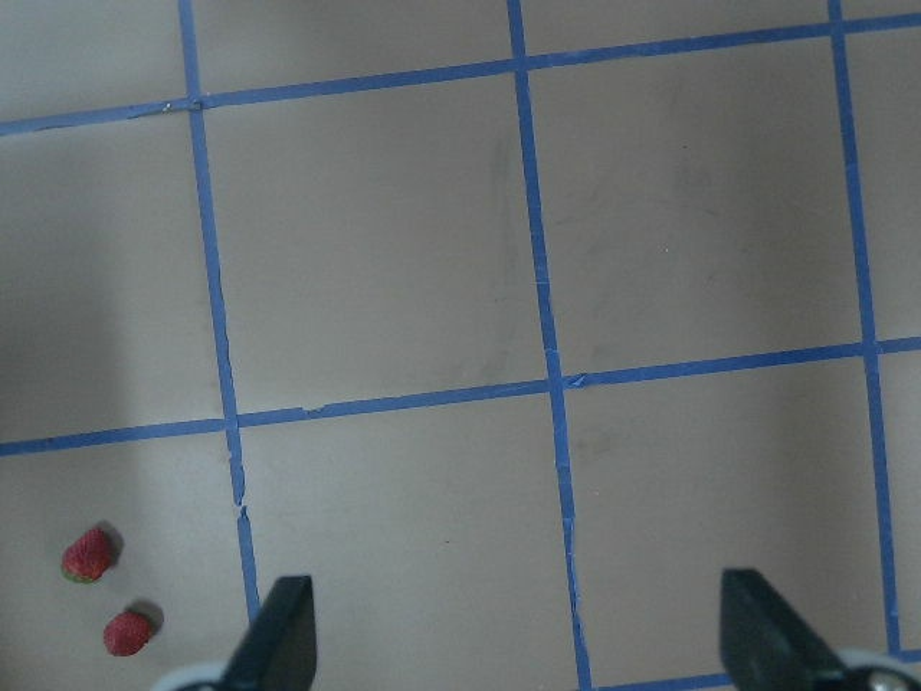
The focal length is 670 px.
left/right shift for the small red strawberry at pixel 88,557 (meters; positive means right): -0.283
fingers to the small red strawberry at pixel 88,557 forward along the tool axis (meters): 0.301
